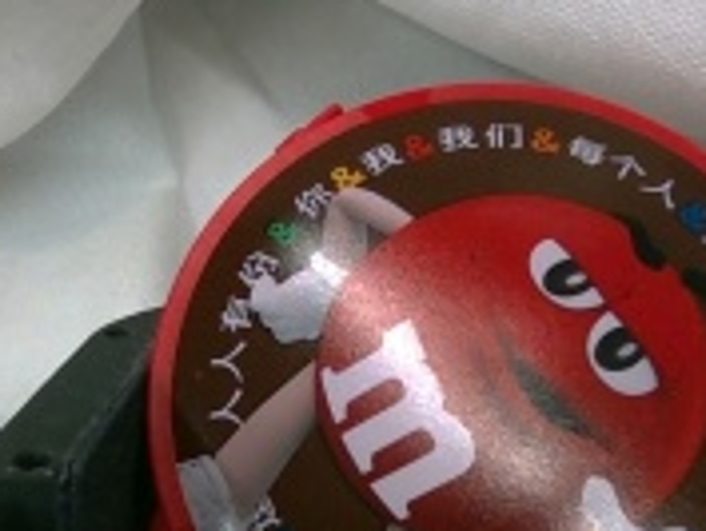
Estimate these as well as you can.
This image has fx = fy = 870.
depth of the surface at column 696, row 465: 70 millimetres
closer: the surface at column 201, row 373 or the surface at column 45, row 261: the surface at column 201, row 373
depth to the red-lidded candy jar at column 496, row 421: 72 millimetres
